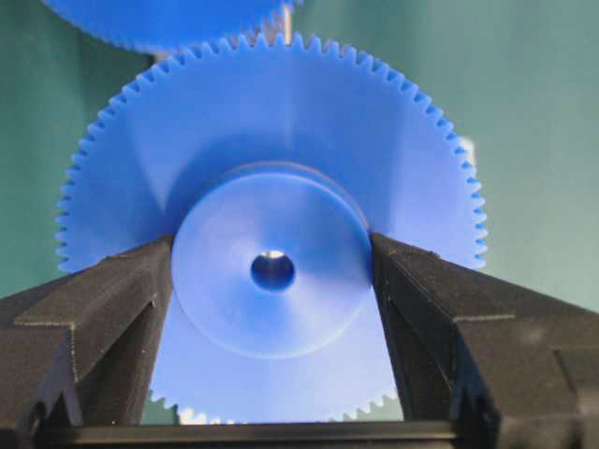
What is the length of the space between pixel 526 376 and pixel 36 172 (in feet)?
0.91

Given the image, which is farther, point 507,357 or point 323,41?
point 323,41

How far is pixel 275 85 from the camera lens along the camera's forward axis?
0.15 meters

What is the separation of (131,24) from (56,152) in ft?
0.30

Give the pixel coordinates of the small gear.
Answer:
(282,159)

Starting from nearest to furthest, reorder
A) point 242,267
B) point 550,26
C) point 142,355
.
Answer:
point 142,355, point 242,267, point 550,26

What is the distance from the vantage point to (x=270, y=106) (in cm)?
15.5

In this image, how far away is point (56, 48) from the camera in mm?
286

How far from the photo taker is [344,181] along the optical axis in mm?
162

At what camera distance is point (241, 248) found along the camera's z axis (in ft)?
0.50

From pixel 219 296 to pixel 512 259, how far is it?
0.20m

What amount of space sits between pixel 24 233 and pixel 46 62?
88 millimetres

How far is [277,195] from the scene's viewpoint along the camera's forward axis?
0.486 ft

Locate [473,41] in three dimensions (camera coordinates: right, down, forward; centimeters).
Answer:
(8.7, -8.4, 28.0)

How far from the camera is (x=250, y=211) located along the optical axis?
0.15 m

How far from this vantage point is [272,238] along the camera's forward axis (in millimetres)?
153

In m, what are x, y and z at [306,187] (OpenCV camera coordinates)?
(0.004, -0.008, 0.147)

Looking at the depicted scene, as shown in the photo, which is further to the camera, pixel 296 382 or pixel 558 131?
pixel 558 131
